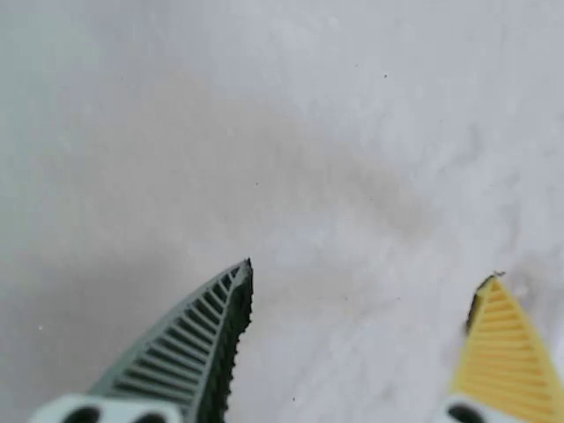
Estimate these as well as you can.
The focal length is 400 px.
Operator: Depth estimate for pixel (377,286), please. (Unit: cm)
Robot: 15.5
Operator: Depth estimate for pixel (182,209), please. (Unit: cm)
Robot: 16.2
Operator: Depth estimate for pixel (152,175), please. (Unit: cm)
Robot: 16.3
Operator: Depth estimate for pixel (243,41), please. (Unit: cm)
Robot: 16.0
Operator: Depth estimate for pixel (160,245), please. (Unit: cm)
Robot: 16.2
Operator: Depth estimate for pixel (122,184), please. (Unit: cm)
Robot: 16.4
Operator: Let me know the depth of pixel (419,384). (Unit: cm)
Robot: 15.3
